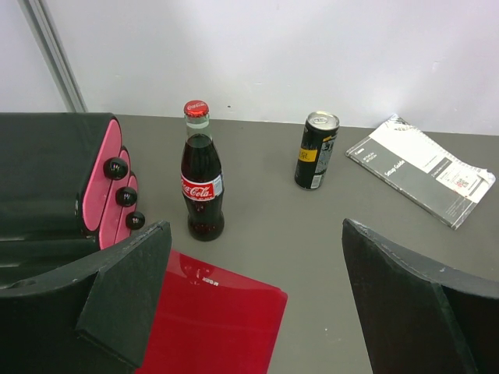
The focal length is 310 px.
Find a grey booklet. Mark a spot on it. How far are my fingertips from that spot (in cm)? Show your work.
Where the fingertips would meet: pixel (255, 226), depth ≈ 14.9 cm
Grey booklet: pixel (447, 187), depth ≈ 61.6 cm
Ahead = object depth - fingertip depth = 61.6 - 14.9 = 46.7 cm
Right of the fingertips ≈ 39.6 cm
Down from the fingertips ≈ -2.0 cm
Straight-line distance = √(ahead² + right² + down²) = √(46.7² + 39.6² + (-2.0)²) = 61.3 cm
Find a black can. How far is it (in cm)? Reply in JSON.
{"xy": [321, 125], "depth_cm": 49.8}
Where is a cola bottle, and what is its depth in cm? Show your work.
Pixel: (201, 167)
Edge pixels: (181, 172), (221, 169)
Span in the image = √((221 - 181)² + (172 - 169)²) = 40 px
Physical span ≈ 5.3 cm
Distance from the camera = focal length · physical span / span in the image = 310 · 5.3 / 40 = 41.1 cm
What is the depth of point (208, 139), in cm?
37.6
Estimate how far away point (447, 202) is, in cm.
59.0
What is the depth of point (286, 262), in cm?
49.0
